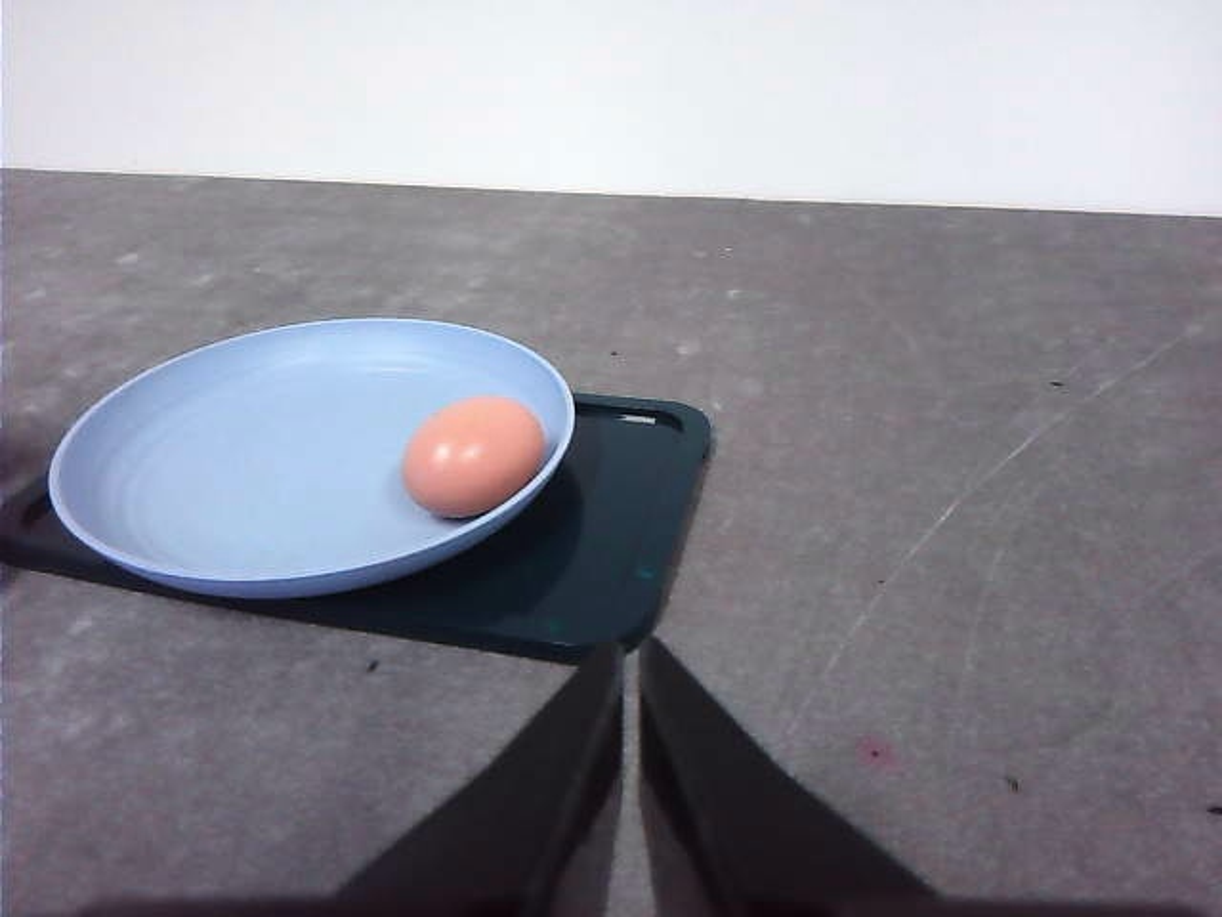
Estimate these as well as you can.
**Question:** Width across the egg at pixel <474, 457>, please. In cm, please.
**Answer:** 5.6 centimetres

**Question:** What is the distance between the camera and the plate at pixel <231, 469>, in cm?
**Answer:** 36.1 centimetres

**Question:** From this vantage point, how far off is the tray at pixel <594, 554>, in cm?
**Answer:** 32.0 centimetres

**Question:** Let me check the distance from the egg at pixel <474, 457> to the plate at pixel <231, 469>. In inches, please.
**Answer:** 4.7 inches

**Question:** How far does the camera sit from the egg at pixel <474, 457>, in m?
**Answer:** 0.312 metres

